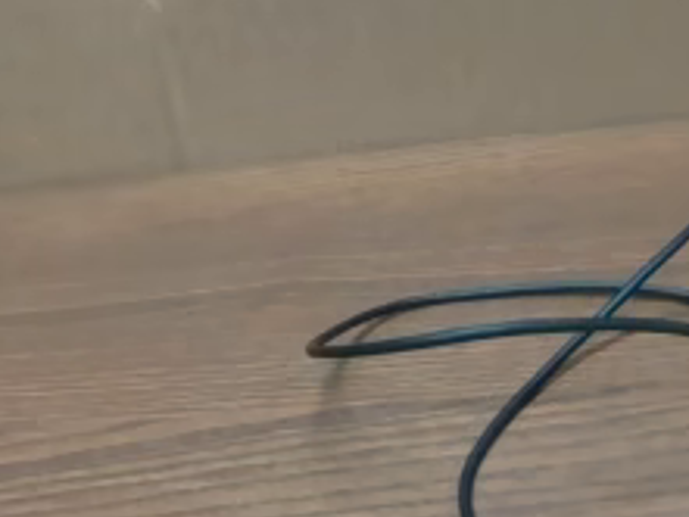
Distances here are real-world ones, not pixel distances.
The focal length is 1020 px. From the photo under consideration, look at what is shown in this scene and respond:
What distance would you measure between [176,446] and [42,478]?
53 millimetres

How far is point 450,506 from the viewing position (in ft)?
1.161

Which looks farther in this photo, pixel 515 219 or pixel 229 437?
pixel 515 219

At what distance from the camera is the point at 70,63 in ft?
2.039

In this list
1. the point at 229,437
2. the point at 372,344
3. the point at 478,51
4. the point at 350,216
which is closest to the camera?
the point at 229,437

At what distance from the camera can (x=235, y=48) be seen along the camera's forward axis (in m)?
0.608

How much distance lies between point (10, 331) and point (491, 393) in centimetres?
24.5

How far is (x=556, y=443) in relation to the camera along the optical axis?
37.4 centimetres

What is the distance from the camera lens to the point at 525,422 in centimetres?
38.7

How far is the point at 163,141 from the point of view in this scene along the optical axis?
0.641 meters

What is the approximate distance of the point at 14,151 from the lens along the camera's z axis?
2.140ft

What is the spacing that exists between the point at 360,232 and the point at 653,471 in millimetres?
224

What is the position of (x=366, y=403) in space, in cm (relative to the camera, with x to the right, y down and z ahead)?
(0.9, 5.7, 41.1)

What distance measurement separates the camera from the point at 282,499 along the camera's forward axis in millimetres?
369

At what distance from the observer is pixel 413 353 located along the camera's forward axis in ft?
1.430

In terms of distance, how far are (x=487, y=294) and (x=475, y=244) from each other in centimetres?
4.9

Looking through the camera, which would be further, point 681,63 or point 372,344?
point 681,63

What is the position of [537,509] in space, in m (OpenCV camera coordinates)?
(0.065, 0.084, 0.348)

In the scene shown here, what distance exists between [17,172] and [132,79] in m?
0.106

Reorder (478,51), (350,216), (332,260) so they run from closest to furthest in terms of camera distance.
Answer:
1. (332,260)
2. (350,216)
3. (478,51)

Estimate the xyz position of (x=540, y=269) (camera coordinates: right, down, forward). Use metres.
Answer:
(0.092, 0.004, 0.478)

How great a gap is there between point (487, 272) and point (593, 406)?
0.358 feet

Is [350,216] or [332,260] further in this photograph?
[350,216]
